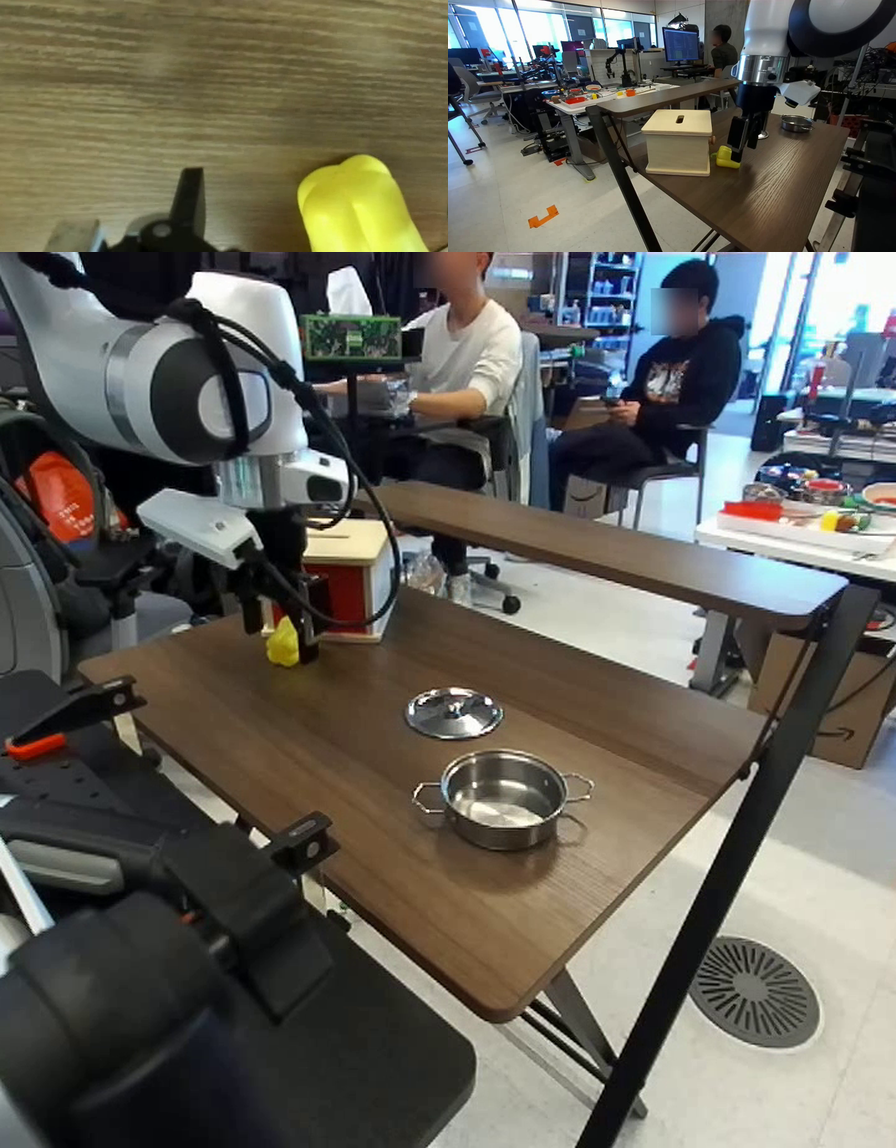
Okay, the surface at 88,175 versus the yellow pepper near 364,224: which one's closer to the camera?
yellow pepper near 364,224

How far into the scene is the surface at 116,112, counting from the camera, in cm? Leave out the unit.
18

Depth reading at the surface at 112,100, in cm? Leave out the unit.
18

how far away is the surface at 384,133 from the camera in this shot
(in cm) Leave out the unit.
19

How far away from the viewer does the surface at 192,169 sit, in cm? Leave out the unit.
15

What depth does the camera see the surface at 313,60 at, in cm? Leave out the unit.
18

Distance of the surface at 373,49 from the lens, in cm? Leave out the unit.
18

